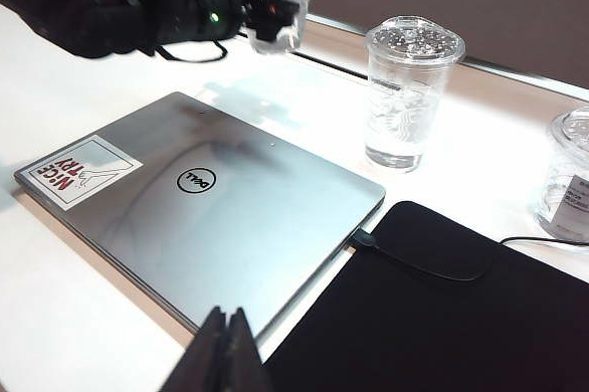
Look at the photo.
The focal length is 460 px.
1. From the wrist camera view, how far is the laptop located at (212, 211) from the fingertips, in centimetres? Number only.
34.7
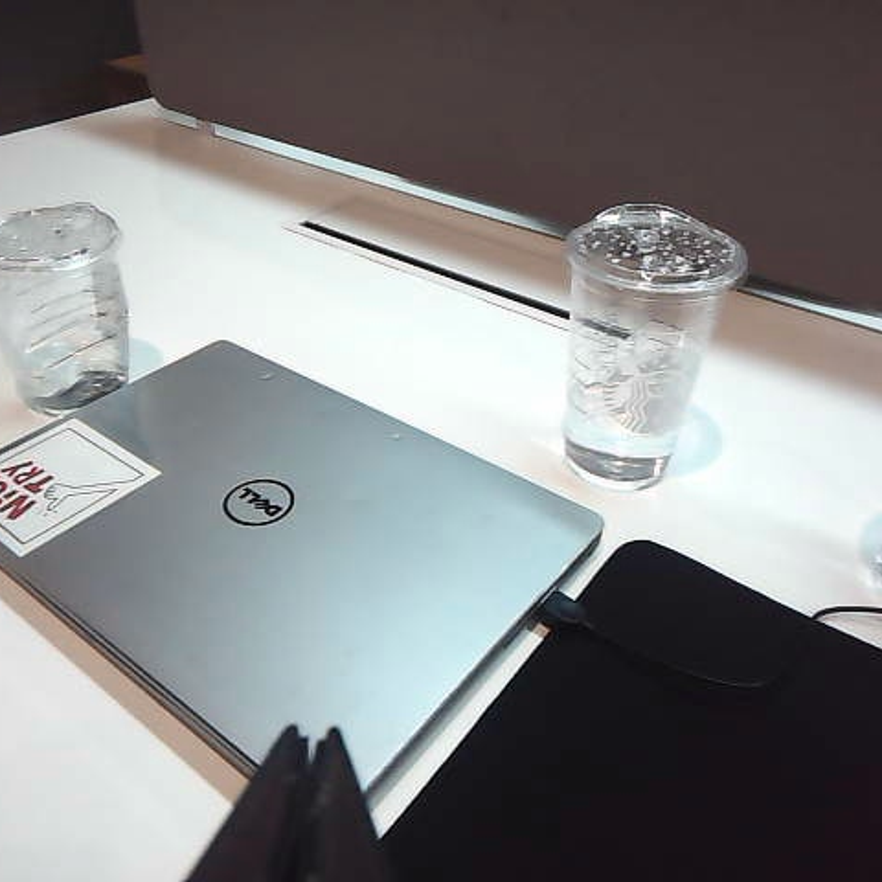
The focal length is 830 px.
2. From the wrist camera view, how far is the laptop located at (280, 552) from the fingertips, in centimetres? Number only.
35.3
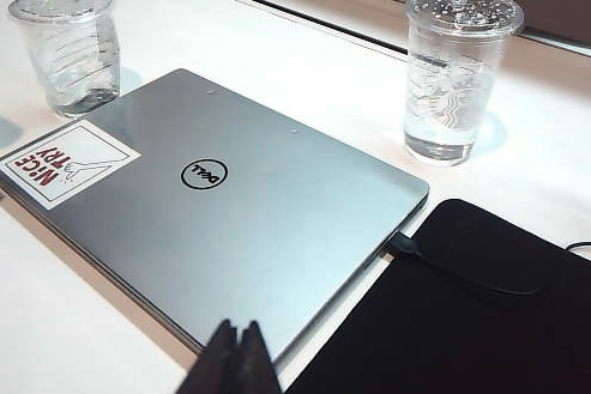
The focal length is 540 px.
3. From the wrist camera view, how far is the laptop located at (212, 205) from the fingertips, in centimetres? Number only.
35.5
